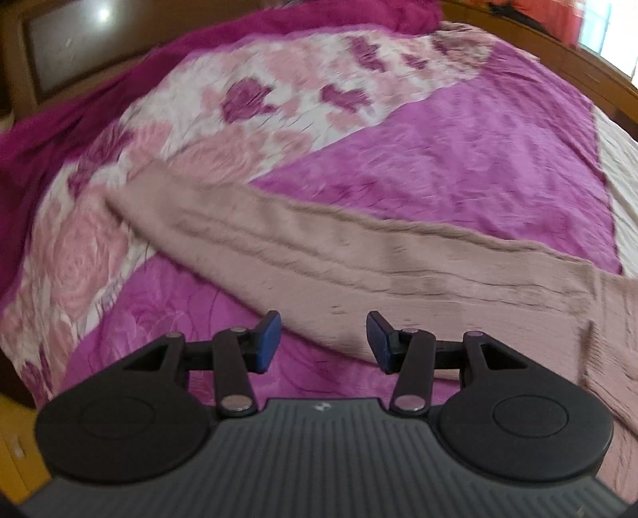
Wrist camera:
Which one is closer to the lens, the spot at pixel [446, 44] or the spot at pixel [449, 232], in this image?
Going with the spot at pixel [449, 232].
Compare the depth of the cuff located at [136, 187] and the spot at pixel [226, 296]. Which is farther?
Looks like the cuff located at [136, 187].
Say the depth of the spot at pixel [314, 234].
I'd say 9.5 in.
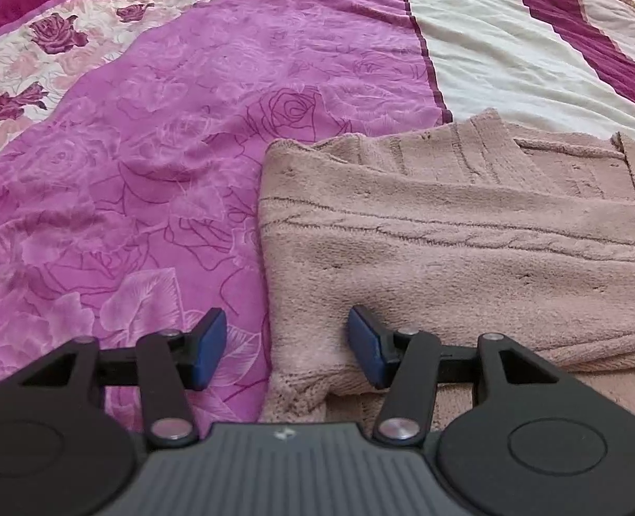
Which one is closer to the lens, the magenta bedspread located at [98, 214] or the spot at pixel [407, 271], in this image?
Going with the spot at pixel [407, 271].
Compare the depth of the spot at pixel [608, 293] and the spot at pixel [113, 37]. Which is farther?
Looks like the spot at pixel [113, 37].
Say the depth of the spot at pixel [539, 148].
I'd say 11.0 in.
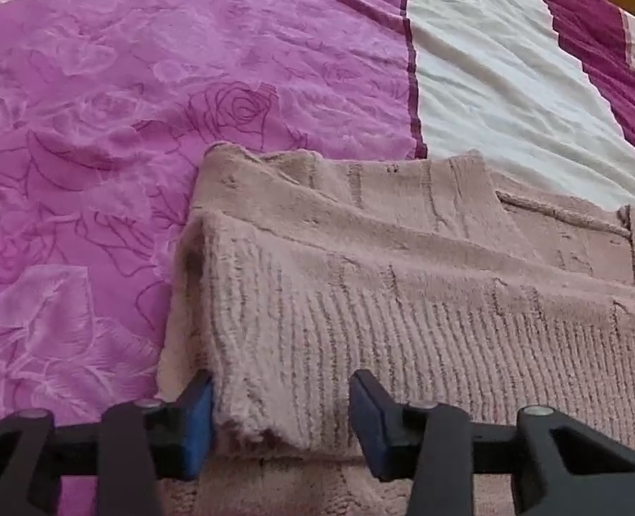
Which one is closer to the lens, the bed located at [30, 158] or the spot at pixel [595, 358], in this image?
Going with the spot at pixel [595, 358].
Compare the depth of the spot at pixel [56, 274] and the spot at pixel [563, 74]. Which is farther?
Looks like the spot at pixel [563, 74].
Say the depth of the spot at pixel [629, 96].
I'd say 26.4 in.
